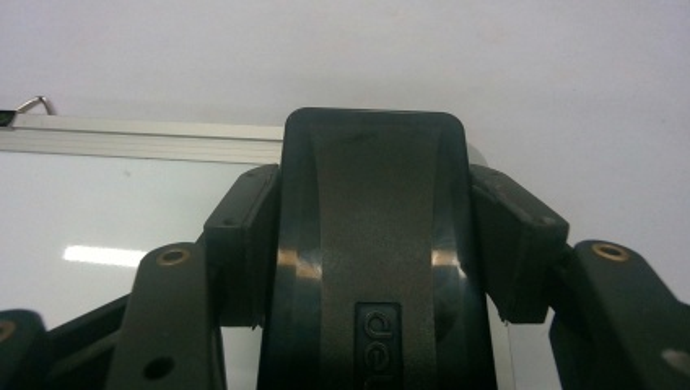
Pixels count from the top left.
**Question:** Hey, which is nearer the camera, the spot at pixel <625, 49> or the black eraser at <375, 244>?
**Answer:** Closer: the black eraser at <375, 244>

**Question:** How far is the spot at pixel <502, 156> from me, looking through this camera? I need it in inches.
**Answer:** Depth: 6.0 inches.

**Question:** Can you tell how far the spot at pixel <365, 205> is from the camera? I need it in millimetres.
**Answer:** The camera is 86 millimetres from the spot at pixel <365, 205>.

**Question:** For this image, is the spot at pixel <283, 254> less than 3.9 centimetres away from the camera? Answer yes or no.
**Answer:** No.

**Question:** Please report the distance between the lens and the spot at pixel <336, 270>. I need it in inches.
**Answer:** The spot at pixel <336, 270> sits about 3.1 inches away.

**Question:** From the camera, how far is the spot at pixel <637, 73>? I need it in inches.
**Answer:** Approximately 6.8 inches.

